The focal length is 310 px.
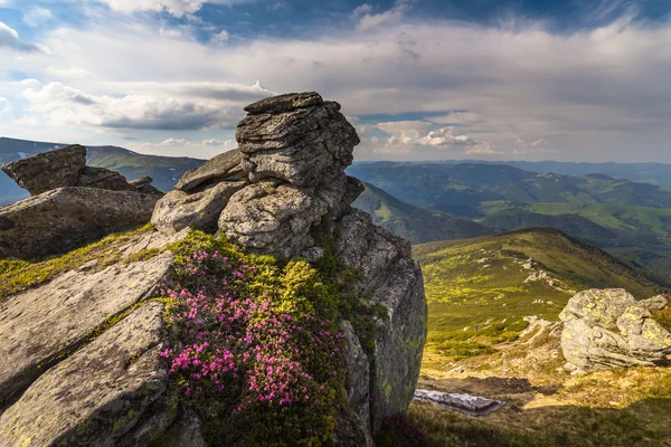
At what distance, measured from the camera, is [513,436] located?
2427 centimetres

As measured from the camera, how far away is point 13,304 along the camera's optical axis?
17.0m

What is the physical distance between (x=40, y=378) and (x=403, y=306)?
793 inches

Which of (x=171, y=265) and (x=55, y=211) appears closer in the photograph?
(x=171, y=265)

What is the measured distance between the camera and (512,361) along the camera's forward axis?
5519 centimetres

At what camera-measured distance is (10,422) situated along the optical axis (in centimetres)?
1050

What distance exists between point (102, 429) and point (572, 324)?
61.7m

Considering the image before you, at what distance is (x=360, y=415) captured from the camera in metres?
16.6

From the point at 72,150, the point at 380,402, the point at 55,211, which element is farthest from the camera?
the point at 72,150

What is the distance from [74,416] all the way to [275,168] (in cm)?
1807

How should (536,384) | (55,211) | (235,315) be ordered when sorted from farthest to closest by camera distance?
(536,384)
(55,211)
(235,315)

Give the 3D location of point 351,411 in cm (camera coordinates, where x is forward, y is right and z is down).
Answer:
(1399, 74, 857)

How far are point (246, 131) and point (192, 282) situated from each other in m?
14.0

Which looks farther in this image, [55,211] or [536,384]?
[536,384]

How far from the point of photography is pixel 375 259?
24844mm

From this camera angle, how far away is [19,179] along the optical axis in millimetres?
30203

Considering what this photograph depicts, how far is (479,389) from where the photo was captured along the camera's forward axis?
46062mm

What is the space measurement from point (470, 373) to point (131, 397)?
198ft

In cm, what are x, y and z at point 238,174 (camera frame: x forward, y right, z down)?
(2736, -861, -433)

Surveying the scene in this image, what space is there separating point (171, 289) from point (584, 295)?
6298cm

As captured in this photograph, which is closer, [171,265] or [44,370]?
[44,370]

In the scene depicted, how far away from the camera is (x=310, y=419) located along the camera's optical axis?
39.9ft

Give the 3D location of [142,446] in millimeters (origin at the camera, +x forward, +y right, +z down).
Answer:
(10125, -6351, 7345)
